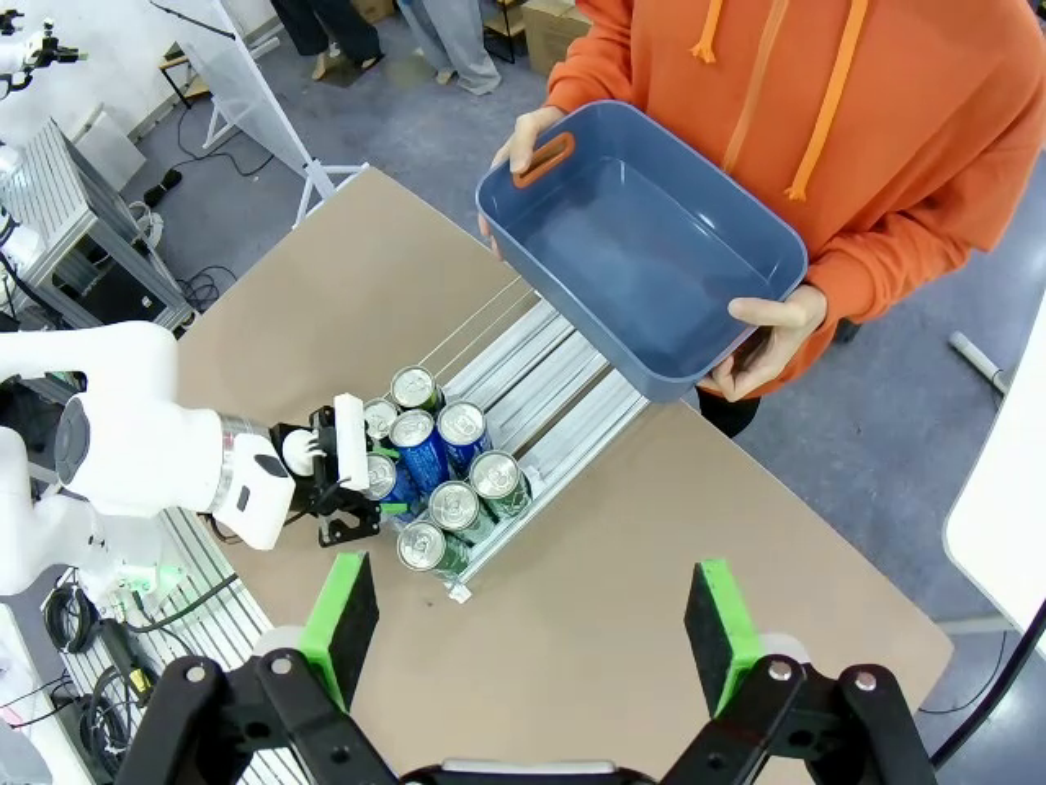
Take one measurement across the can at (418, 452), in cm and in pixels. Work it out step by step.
Real span ~ 4.6 cm
Edge pixels: (403, 460), (441, 441)
Span in the image = sqrt((441 - 403)**2 + (460 - 441)**2) = 42 px
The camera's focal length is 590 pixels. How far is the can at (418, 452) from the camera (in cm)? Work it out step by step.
Depth = focal length * real span / span in the image = 590 * 4.6 / 42 = 64.6 cm
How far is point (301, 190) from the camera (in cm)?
214.9
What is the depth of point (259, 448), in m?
0.439
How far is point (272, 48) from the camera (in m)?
2.627
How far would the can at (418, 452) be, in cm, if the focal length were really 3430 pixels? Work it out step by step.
Depth = focal length * real span / span in the image = 3430 * 4.6 / 42 = 375.7 cm
